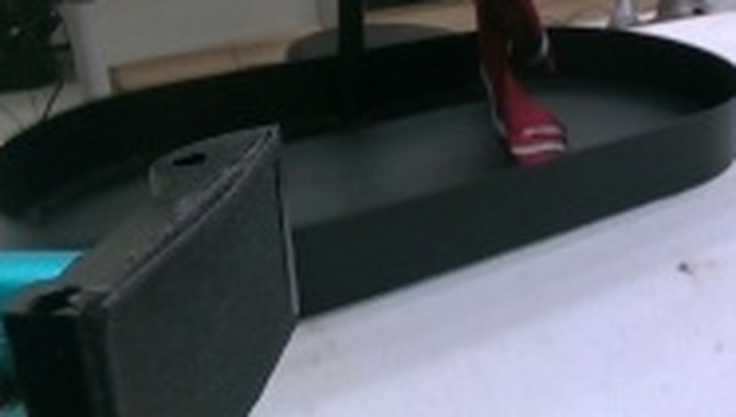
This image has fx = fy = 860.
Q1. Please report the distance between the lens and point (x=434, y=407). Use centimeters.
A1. 21.6 cm.

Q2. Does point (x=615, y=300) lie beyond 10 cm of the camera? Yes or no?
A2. Yes.

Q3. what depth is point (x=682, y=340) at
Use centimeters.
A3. 22.9 cm.

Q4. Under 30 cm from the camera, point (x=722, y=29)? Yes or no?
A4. No.

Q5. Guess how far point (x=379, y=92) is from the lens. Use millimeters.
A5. 410 mm.

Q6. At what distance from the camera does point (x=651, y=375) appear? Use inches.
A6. 8.5 in.

